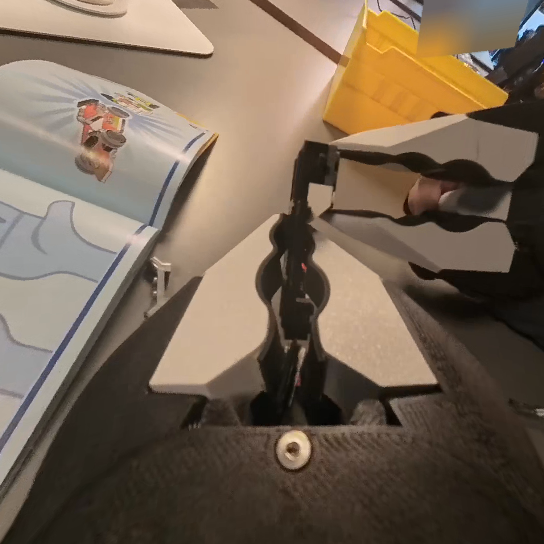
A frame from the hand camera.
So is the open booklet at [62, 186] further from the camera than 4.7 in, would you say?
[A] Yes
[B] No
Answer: A
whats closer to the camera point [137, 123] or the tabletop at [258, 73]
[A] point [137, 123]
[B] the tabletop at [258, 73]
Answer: A
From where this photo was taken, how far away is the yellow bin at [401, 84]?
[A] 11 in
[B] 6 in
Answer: A
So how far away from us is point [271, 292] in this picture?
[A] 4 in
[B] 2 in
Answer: A
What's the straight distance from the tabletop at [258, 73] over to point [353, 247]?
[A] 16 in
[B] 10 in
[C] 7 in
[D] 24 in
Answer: B
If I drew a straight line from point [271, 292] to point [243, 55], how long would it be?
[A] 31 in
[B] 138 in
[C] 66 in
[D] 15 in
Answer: D
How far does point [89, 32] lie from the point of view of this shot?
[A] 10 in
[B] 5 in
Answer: A
